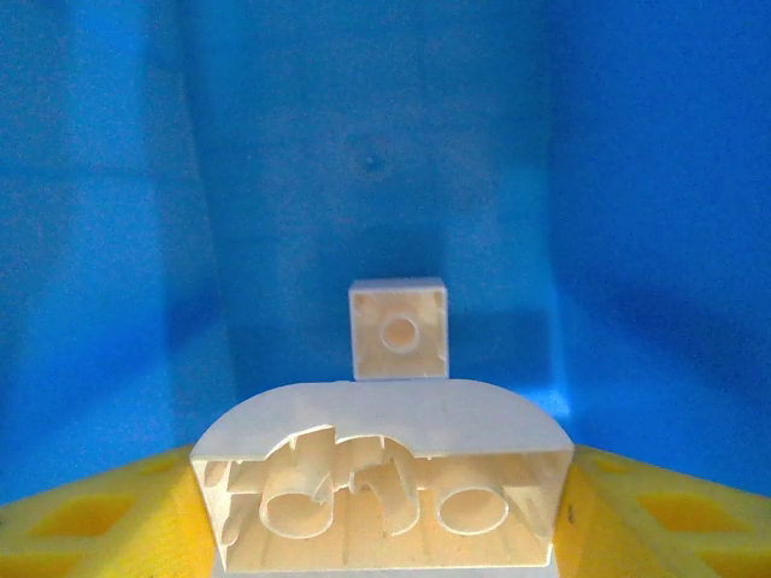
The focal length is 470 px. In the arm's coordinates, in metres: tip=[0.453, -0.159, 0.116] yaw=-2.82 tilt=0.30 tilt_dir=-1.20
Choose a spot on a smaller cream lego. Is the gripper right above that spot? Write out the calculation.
Smaller cream lego: at (399, 329)
Where the gripper would land: (382, 469)
Error right in the picture ~ 0.005 m
Error up in the picture ~ 0.013 m
Picture right, in the arm's axes = (cos(yaw), sin(yaw)) = (cos(-2.82), sin(-2.82)) = (-0.949, -0.316)
Picture up, in the arm's axes = (-sin(yaw), cos(yaw)) = (0.316, -0.949)
Move = error right * picture right + error up * picture up = 0.005 * (-0.949, -0.316) + 0.013 * (0.316, -0.949) = (-0.001, -0.014) m
Goal = tip + move = (0.453, -0.159) + (-0.001, -0.014) = (0.452, -0.173) m
Length of the move = sqrt((-0.001)**2 + (-0.014)**2) = 0.014 m
Lined up (within 0.02 m)? 0.014 < 0.02, so yes
